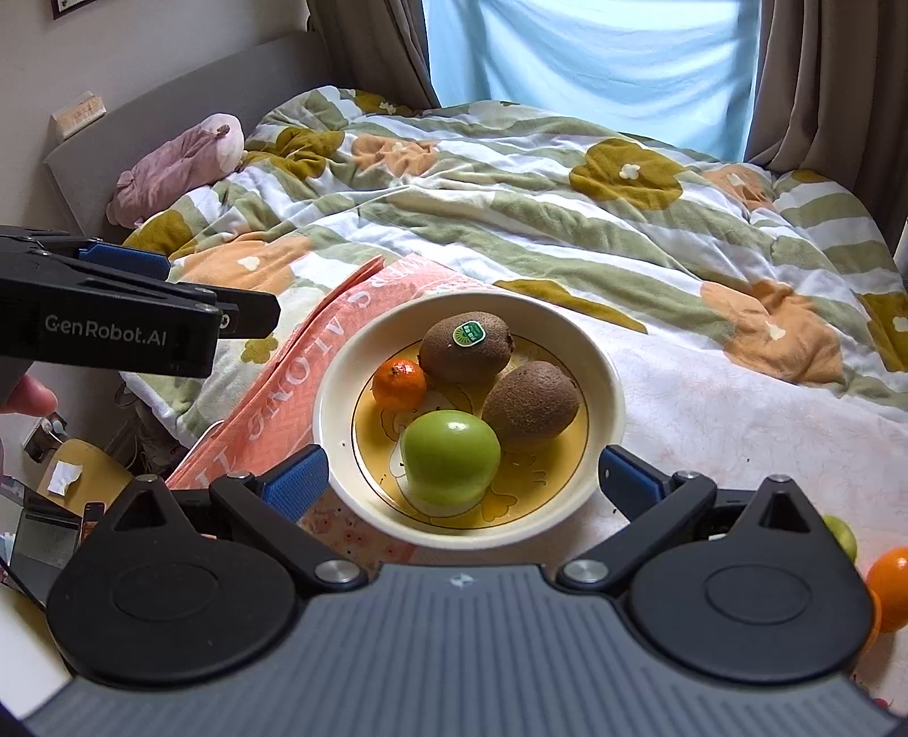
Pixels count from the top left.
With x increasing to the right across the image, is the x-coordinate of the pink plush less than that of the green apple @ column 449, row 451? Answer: yes
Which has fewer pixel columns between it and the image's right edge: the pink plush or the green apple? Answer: the green apple
